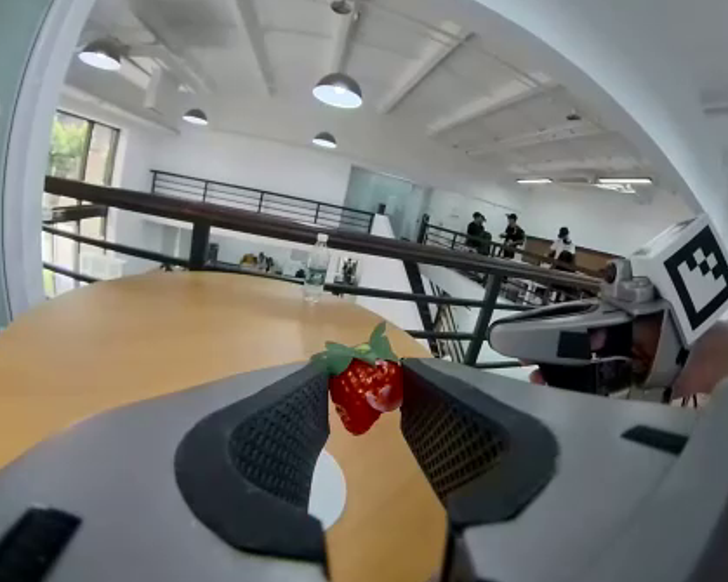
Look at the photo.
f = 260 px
Operator: Pixel (577,40) and pixel (485,119): which of them is farther from the lens? Answer in a sentence.
Robot: Pixel (485,119) is the farther one.
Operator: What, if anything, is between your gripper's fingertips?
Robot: A red strawberry with green leaves
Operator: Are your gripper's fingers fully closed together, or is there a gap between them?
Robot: Partly open, with a gap
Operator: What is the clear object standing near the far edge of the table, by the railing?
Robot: A clear bottle
